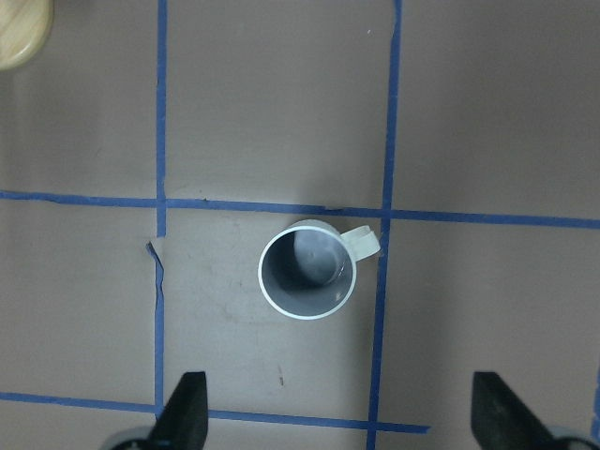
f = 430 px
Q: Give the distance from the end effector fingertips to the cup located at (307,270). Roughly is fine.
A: 25 cm
